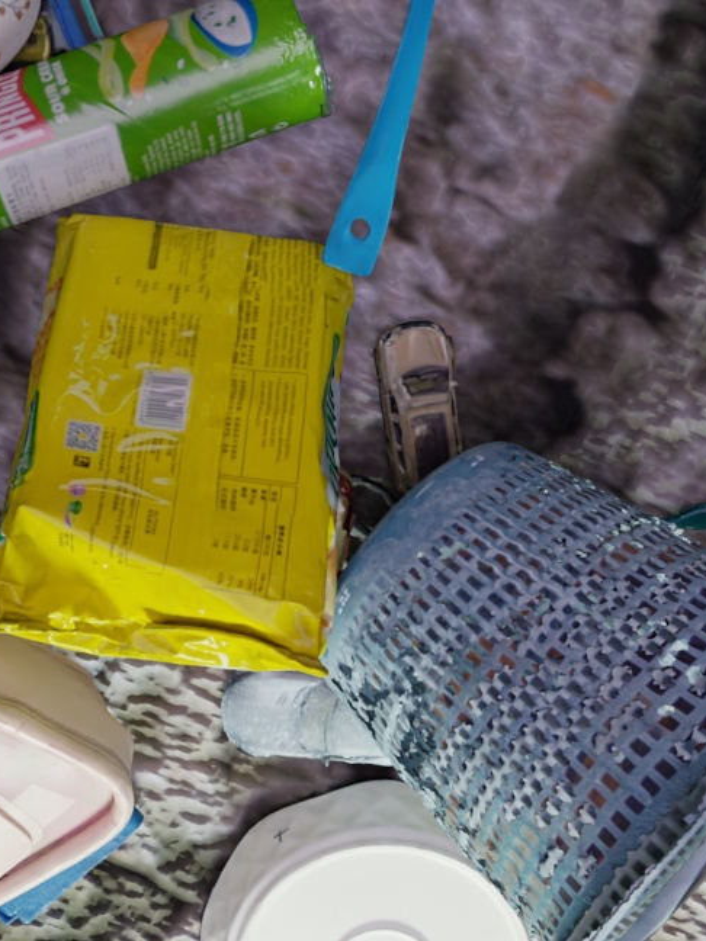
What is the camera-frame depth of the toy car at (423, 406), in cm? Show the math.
Edges: (400, 323), (419, 482)
Physical span across the view ≈ 8.4 cm
Span in pixels = sqrt((419 - 400)^2 + (482 - 323)^2) = 160 px
Focal length ≈ 1330 px
Depth = focal length * physical span / span in pixels = 1330 * 8.4 / 160 = 69.8 cm
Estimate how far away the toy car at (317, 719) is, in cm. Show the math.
Edges: (221, 722), (371, 734)
Physical span across the view ≈ 8.4 cm
Span in pixels = sqrt((371 - 221)^2 + (734 - 722)^2) = 150 px
Depth = focal length * physical span / span in pixels = 1330 * 8.4 / 150 = 74.5 cm
